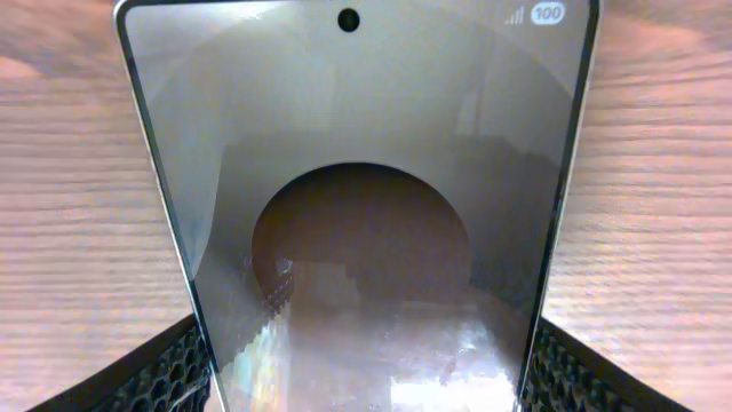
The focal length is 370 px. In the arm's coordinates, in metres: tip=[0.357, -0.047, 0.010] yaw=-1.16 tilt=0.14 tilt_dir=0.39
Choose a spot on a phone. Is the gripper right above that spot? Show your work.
Phone: pixel (361, 121)
Going straight down, the gripper lands at: (364, 337)
Error right in the picture ≈ -0.002 m
Error up in the picture ≈ 0.054 m
Picture right, in the arm's axes = (cos(yaw), sin(yaw)) = (cos(-1.16), sin(-1.16)) = (0.399, -0.917)
Picture up, in the arm's axes = (-sin(yaw), cos(yaw)) = (0.917, 0.399)
Move = error right · picture right + error up · picture up = -0.002 · (0.399, -0.917) + 0.054 · (0.917, 0.399) = (0.049, 0.023) m
Goal = tip + move = (0.357, -0.047) + (0.049, 0.023) = (0.406, -0.024) m
Length of the move = √(0.049² + 0.023²) = 0.054 m
Lined up (within 0.02 m)? 0.054 ≥ 0.02, so no
